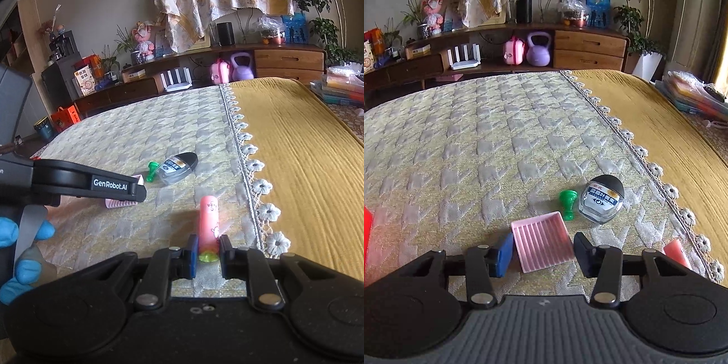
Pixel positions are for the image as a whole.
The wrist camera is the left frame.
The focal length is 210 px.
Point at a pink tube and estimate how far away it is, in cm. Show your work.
Pixel: (209, 221)
Edge pixels: (198, 228), (219, 228)
Size in pixels = 219 - 198 = 21 px
True size ~ 1.5 cm
Depth = focal length * true size / size in pixels = 210 * 1.5 / 21 = 15.0 cm
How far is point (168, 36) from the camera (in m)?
1.415
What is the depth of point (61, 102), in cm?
193.0
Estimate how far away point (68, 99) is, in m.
1.870
